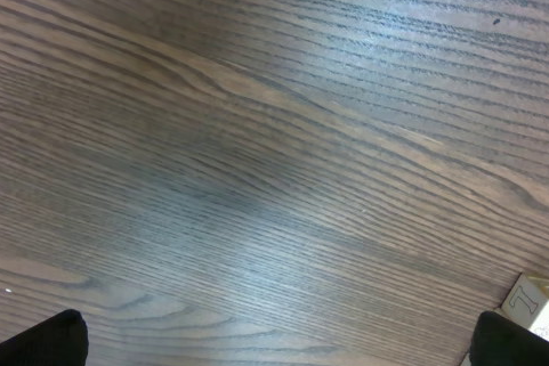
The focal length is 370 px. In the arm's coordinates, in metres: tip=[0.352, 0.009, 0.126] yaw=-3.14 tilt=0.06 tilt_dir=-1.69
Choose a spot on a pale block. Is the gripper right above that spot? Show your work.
Pale block: at (543, 307)
Going straight down, the gripper lands at: (270, 170)
Offset right in the image: about 0.169 m
Offset up in the image: about -0.077 m
Image right, in the arm's axes = (cos(yaw), sin(yaw)) = (cos(-3.14), sin(-3.14)) = (-1.000, -0.002)
Image up, in the arm's axes = (-sin(yaw), cos(yaw)) = (0.002, -1.000)
Move = offset right * image right + offset up * image up = 0.169 * (-1.000, -0.002) + (-0.077) * (0.002, -1.000) = (-0.169, 0.077) m
Goal = tip + move = (0.352, 0.009) + (-0.169, 0.077) = (0.183, 0.086) m
Distance to move = sqrt((-0.169)^2 + 0.077^2) = 0.186 m
Lined up (within 0.02 m)? 0.186 >= 0.02, so no
